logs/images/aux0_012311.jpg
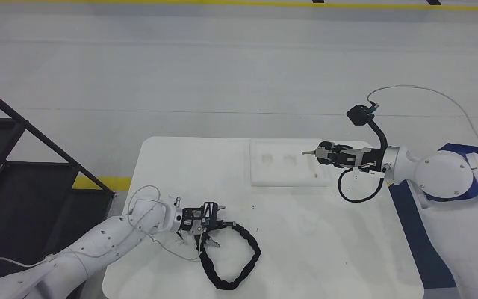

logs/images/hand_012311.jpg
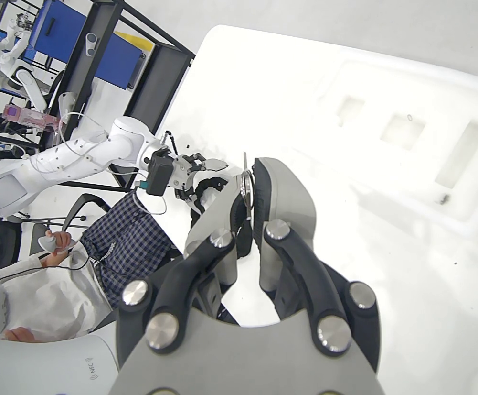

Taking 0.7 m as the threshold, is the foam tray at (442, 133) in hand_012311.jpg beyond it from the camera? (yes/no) No.
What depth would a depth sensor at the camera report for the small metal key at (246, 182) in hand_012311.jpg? Roughly 0.117 m.
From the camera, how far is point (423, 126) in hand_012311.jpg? Roughly 0.303 m.
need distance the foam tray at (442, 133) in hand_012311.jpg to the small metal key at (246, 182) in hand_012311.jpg Roughly 0.347 m.
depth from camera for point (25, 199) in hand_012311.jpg Roughly 0.494 m.
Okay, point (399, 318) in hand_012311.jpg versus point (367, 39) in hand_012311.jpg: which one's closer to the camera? Point (399, 318) in hand_012311.jpg.
